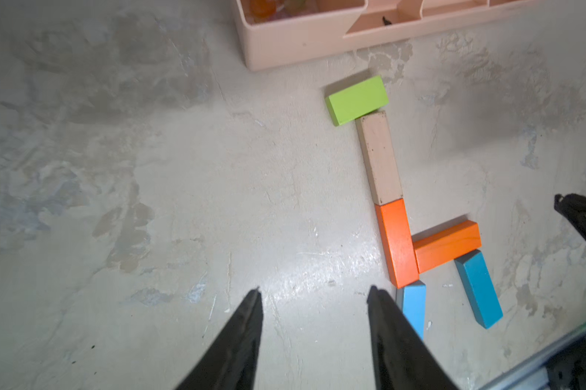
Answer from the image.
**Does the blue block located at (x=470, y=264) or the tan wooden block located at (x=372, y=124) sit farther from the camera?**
The blue block.

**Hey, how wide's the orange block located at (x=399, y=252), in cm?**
About 3.2 cm.

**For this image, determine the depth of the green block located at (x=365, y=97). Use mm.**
About 252 mm.

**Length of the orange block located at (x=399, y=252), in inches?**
About 3.6 in.

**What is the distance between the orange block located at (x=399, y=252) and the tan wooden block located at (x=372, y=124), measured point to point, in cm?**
About 13.3 cm.

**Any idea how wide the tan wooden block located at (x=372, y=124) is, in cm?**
About 3.3 cm.

